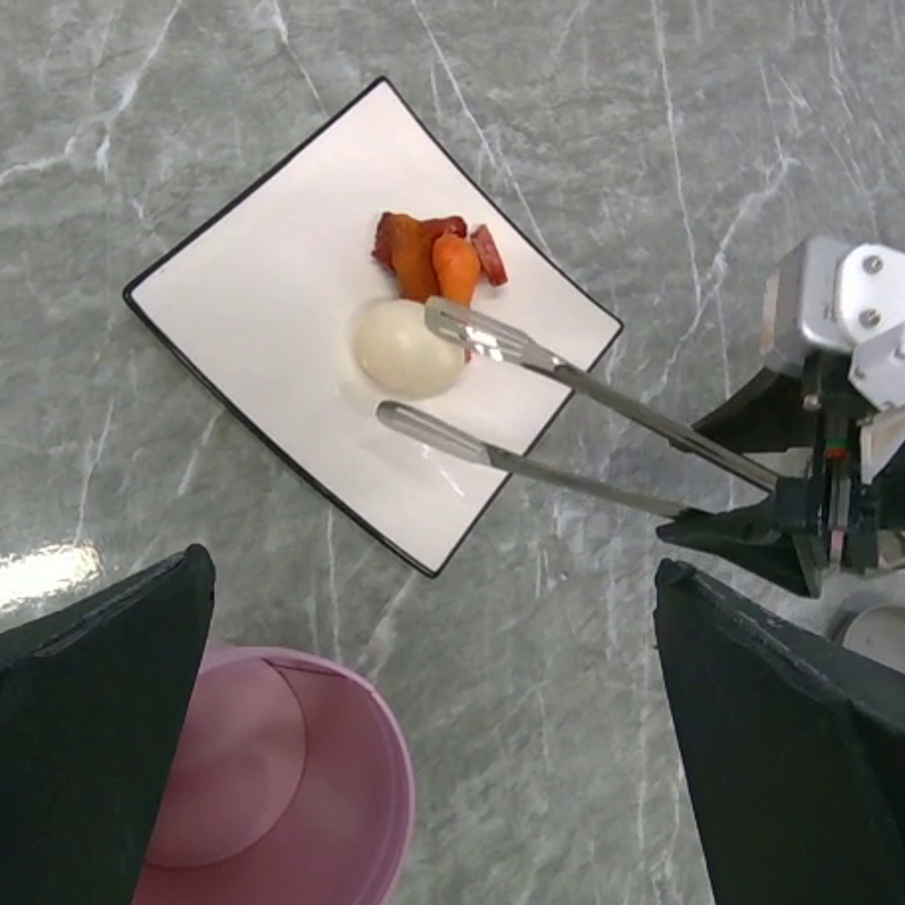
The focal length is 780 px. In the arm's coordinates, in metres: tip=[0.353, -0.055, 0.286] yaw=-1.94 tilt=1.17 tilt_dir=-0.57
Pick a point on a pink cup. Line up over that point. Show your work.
Pink cup: at (280, 838)
Spot straight below the gripper: (222, 633)
Error right in the image ≈ 0.030 m
Error up in the image ≈ -0.094 m
Image right, in the arm's axes = (cos(yaw), sin(yaw)) = (cos(-1.94), sin(-1.94)) = (-0.361, -0.933)
Image up, in the arm's axes = (-sin(yaw), cos(yaw)) = (0.933, -0.361)
Move = error right * image right + error up * image up = 0.030 * (-0.361, -0.933) + (-0.094) * (0.933, -0.361) = (-0.099, 0.006) m
Goal = tip + move = (0.353, -0.055) + (-0.099, 0.006) = (0.254, -0.049) m
Distance to move = sqrt((-0.099)^2 + 0.006^2) = 0.099 m
Lined up to begin with (within 0.02 m)? 0.099 >= 0.02, so no
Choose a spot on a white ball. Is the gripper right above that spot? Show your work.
White ball: at (409, 362)
Spot straight below the gripper: (222, 633)
Error right in the image ≈ 0.081 m
Error up in the image ≈ 0.145 m
Image right, in the arm's axes = (cos(yaw), sin(yaw)) = (cos(-1.94), sin(-1.94)) = (-0.361, -0.933)
Image up, in the arm's axes = (-sin(yaw), cos(yaw)) = (0.933, -0.361)
Move = error right * image right + error up * image up = 0.081 * (-0.361, -0.933) + 0.145 * (0.933, -0.361) = (0.106, -0.128) m
Goal = tip + move = (0.353, -0.055) + (0.106, -0.128) = (0.459, -0.183) m
Distance to move = sqrt(0.106^2 + (-0.128)^2) = 0.166 m
Lined up (within 0.02 m)? 0.166 >= 0.02, so no
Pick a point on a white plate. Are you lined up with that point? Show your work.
White plate: at (258, 296)
Spot straight below the gripper: (222, 633)
Error right in the image ≈ 0.001 m
Error up in the image ≈ 0.176 m
Image right, in the arm's axes = (cos(yaw), sin(yaw)) = (cos(-1.94), sin(-1.94)) = (-0.361, -0.933)
Image up, in the arm's axes = (-sin(yaw), cos(yaw)) = (0.933, -0.361)
Move = error right * image right + error up * image up = 0.001 * (-0.361, -0.933) + 0.176 * (0.933, -0.361) = (0.164, -0.064) m
Goal = tip + move = (0.353, -0.055) + (0.164, -0.064) = (0.517, -0.119) m
Distance to move = sqrt(0.164^2 + (-0.064)^2) = 0.176 m
Lined up (within 0.02 m)? 0.176 >= 0.02, so no
